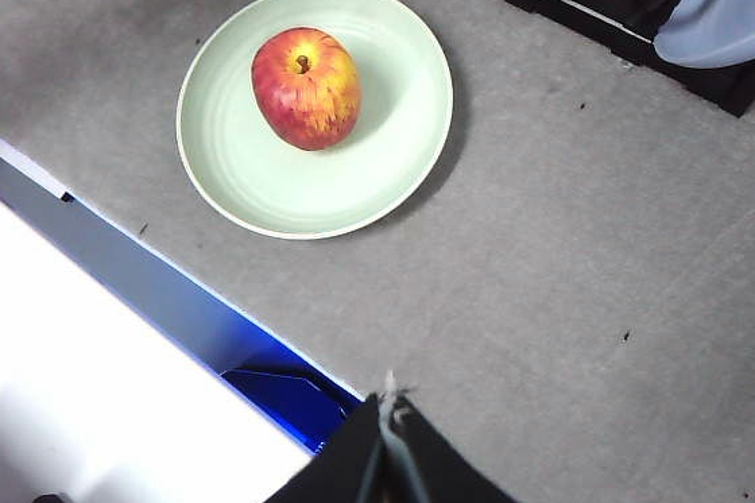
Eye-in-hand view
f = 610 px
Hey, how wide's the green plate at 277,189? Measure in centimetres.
19.9 cm
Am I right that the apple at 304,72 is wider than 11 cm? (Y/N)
N
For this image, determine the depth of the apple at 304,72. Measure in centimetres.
39.4 cm
